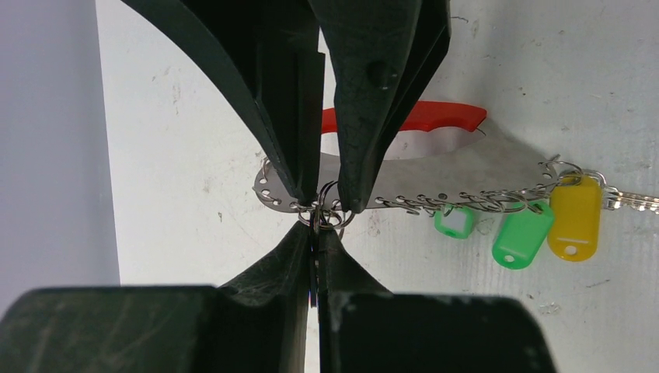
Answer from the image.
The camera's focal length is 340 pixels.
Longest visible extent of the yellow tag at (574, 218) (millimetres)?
43
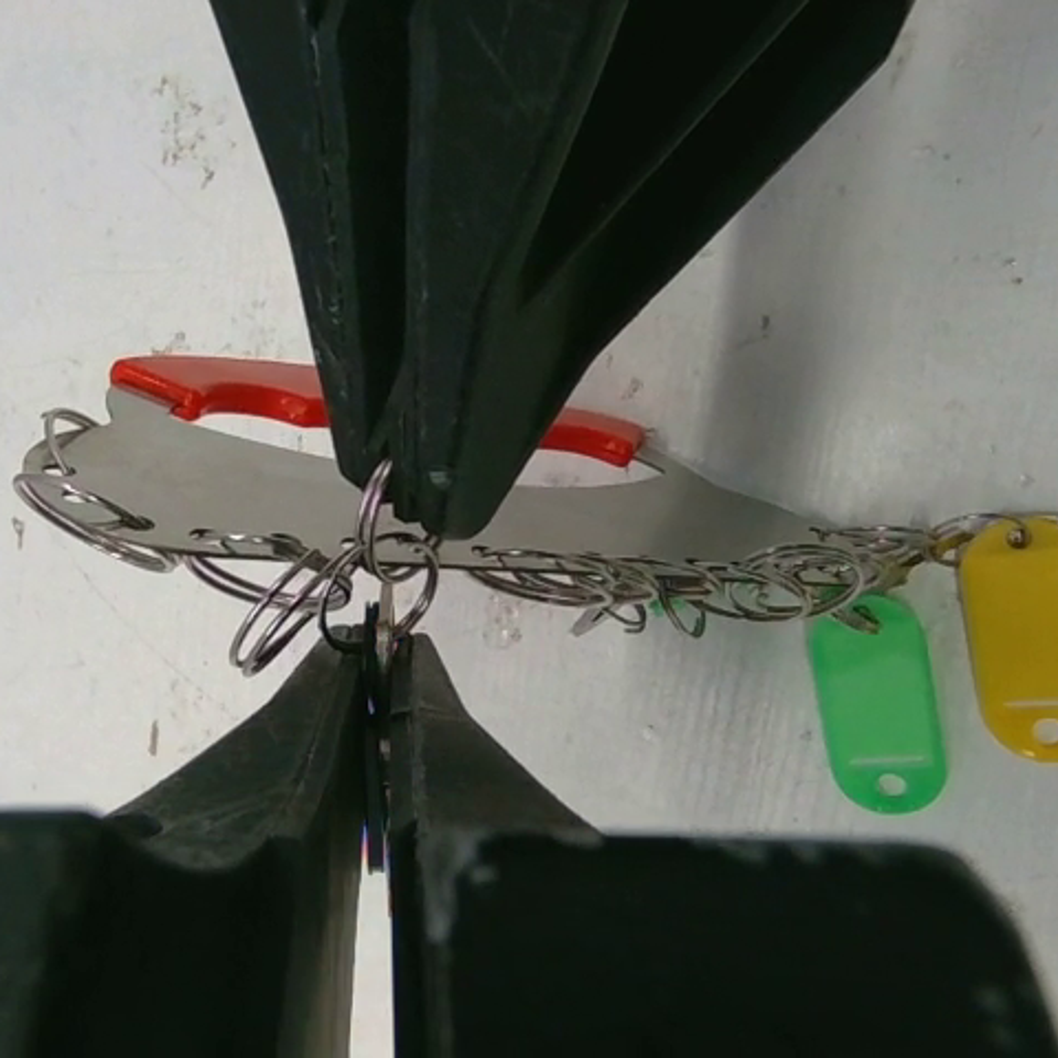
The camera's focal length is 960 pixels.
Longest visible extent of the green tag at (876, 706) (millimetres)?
44
